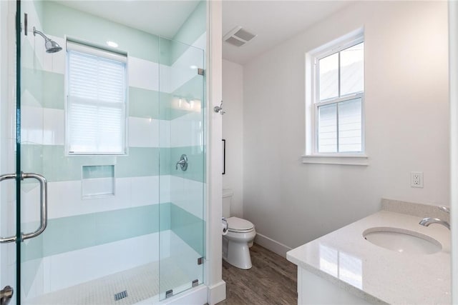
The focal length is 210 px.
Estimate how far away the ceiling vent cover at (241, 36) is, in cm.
234.0
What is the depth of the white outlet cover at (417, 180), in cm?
149.1
